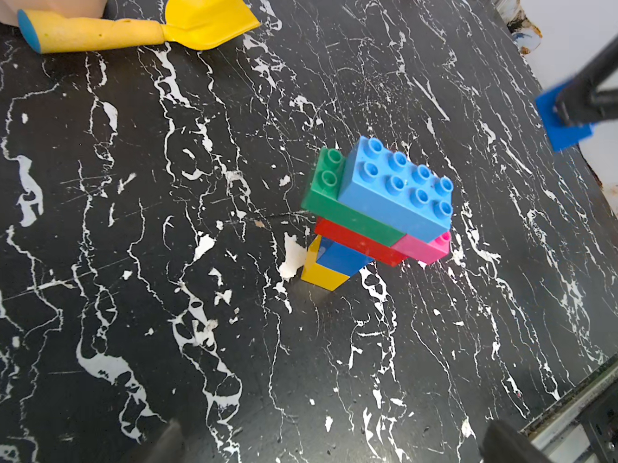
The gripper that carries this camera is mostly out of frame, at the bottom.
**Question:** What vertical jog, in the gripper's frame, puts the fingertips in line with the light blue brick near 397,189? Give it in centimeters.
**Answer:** up 4.6

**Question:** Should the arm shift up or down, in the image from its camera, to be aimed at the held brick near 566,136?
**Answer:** up

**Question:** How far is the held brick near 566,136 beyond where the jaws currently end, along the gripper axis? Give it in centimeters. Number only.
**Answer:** 12.0

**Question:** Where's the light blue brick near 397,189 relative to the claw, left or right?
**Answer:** right

